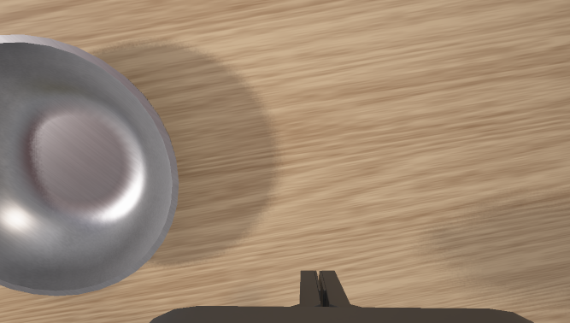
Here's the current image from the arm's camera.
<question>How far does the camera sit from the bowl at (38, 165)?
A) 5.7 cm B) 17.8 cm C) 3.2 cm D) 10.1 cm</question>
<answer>B</answer>
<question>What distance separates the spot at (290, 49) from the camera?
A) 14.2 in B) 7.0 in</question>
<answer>B</answer>
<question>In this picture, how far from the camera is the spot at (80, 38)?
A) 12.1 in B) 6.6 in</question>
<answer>B</answer>
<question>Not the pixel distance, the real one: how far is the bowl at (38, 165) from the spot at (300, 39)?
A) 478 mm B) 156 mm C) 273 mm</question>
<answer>B</answer>
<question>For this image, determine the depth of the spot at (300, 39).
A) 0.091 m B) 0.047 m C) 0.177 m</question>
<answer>C</answer>
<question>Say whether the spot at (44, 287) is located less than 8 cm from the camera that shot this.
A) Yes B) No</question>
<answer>B</answer>
